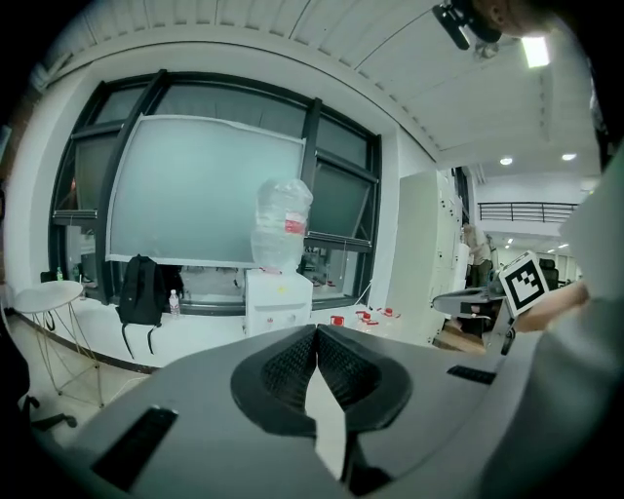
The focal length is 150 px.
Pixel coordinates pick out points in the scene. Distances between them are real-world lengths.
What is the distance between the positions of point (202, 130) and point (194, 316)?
1.508 m

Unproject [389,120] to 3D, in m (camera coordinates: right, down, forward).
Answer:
(0.892, -1.522, 1.281)

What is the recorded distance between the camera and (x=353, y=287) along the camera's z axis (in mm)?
1835

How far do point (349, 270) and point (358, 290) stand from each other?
285mm

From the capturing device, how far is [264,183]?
643 mm

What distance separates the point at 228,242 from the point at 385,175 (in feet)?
5.799

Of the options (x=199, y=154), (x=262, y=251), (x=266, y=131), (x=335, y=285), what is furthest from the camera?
(x=335, y=285)

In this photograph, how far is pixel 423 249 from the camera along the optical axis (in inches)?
43.73

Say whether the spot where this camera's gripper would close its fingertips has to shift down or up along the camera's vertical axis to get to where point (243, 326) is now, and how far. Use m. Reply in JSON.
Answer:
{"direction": "down", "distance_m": 0.501}

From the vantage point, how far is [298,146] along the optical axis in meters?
1.228

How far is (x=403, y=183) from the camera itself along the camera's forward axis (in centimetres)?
131.7

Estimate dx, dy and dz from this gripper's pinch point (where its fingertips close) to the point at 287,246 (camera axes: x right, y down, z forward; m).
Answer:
(-0.126, -0.069, 0.541)

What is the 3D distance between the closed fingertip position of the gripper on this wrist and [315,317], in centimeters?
127.4

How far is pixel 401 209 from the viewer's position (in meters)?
1.338

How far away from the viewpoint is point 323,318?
1.253 m

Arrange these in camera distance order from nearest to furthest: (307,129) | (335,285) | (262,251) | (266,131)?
(262,251) → (266,131) → (307,129) → (335,285)

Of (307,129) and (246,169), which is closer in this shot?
(246,169)

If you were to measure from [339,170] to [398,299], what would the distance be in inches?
56.81

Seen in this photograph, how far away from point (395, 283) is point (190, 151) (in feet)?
7.124

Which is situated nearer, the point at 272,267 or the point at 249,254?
the point at 272,267

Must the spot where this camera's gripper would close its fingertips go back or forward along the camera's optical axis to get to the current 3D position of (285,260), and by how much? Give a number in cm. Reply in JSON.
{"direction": "forward", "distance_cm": 54.7}

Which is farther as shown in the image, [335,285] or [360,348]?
[335,285]

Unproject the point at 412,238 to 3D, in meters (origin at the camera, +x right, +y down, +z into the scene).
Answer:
(0.921, -0.104, 1.214)

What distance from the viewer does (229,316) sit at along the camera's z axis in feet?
3.373

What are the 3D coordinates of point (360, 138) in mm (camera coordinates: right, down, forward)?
(603, -1435, 1593)

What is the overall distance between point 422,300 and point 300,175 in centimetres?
153.1

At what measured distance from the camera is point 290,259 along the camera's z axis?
26.35 inches
